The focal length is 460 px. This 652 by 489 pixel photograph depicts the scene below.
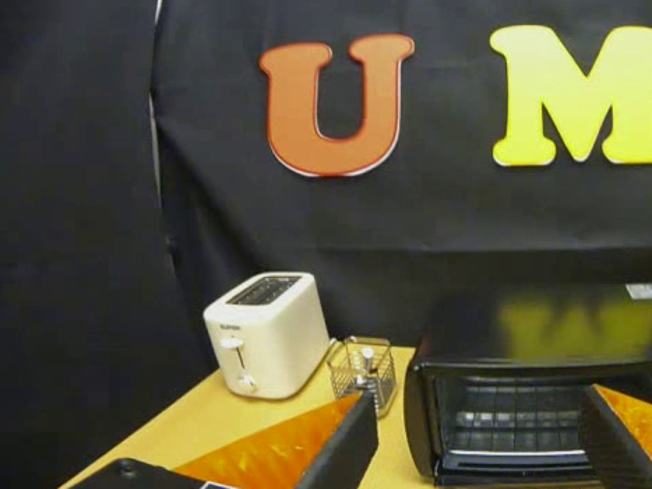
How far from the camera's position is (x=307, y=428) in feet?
0.421

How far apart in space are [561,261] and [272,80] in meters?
0.664

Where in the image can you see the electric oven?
(581,379)

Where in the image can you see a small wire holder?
(362, 369)

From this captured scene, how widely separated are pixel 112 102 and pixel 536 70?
2.712ft

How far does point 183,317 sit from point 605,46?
106.4cm

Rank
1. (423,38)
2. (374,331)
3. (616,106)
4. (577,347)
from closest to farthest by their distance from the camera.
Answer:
(577,347) → (616,106) → (423,38) → (374,331)

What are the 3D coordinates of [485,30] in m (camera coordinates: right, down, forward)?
(0.261, -0.441, 0.679)

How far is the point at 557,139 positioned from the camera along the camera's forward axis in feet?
2.166

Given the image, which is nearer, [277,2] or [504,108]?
[504,108]

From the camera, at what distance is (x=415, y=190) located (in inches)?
29.97

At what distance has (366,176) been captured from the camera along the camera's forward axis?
0.790 meters

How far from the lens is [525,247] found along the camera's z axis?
69.1 cm

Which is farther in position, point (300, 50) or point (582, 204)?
point (300, 50)

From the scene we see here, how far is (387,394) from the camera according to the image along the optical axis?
581mm

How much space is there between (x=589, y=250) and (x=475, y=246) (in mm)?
198

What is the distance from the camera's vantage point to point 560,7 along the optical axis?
61.7cm

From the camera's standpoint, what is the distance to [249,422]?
567 millimetres

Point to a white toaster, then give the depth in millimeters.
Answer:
(265,333), 581 millimeters

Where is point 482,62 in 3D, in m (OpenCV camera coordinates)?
(0.258, -0.367, 0.688)
